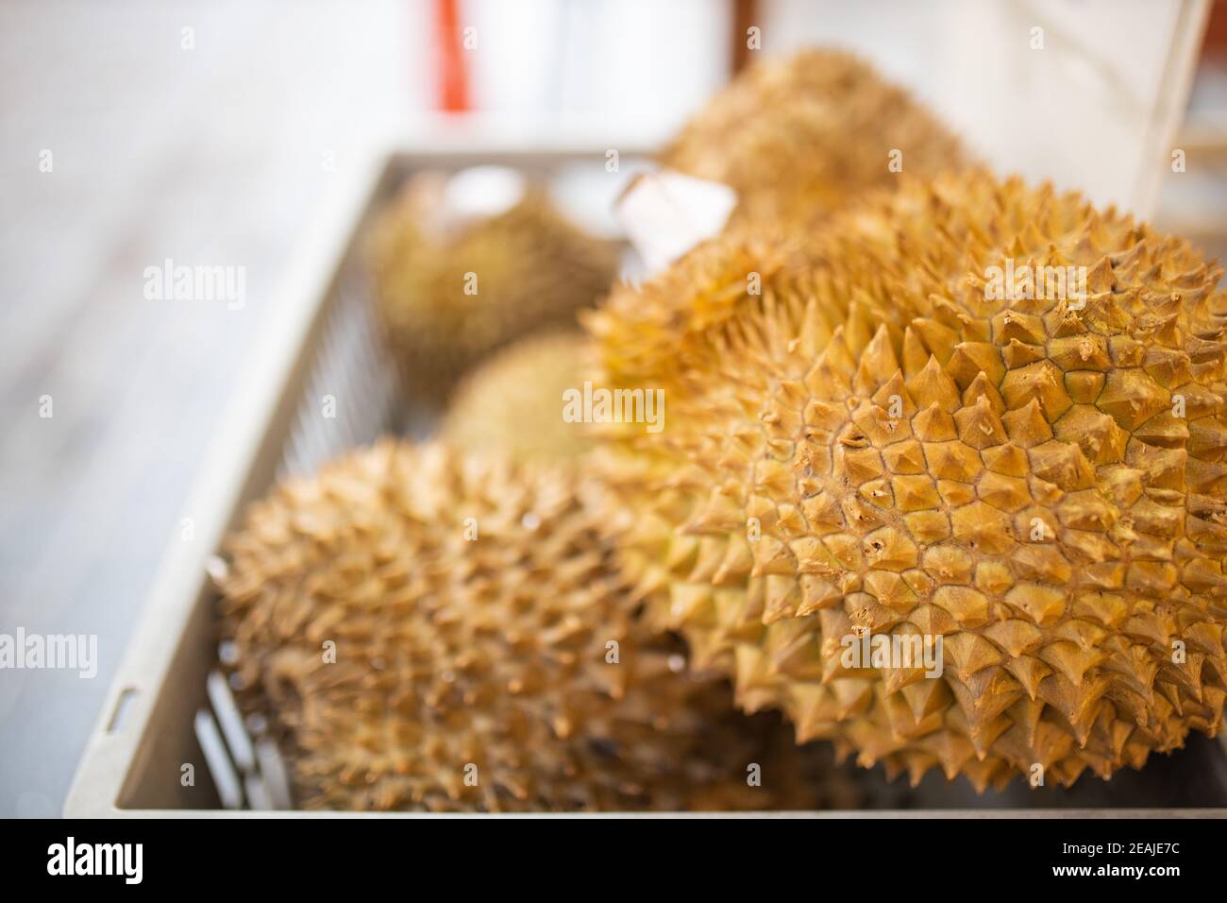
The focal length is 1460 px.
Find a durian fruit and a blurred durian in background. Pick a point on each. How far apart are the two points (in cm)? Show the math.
Durian fruit: at (479, 649), depth ≈ 61.0 cm
Blurred durian in background: at (810, 138), depth ≈ 76.0 cm
Gap across the image ≈ 29.2 cm
Depth gap = 76.0 − 61.0 = 15.0 cm
Straight-line distance = √(gap across the image² + depth gap²) = √(29.2² + 15.0²) = 32.8 cm
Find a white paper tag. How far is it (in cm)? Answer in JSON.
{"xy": [671, 213], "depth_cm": 65.0}
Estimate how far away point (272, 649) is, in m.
0.65
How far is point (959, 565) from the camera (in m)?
0.50
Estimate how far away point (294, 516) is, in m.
0.66
